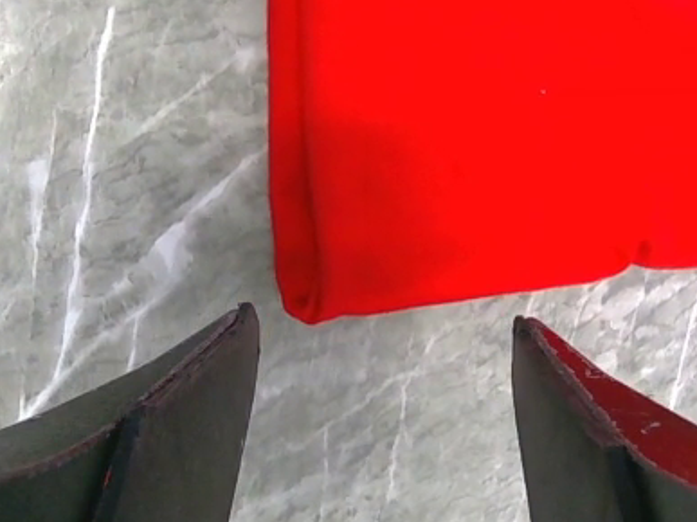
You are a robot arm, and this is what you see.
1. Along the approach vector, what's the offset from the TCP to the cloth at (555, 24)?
Around 0.160 m forward.
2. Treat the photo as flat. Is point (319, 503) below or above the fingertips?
Point (319, 503) appears below the fingertips in the photo.
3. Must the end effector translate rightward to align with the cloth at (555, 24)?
Yes
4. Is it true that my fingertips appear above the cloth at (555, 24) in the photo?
No.
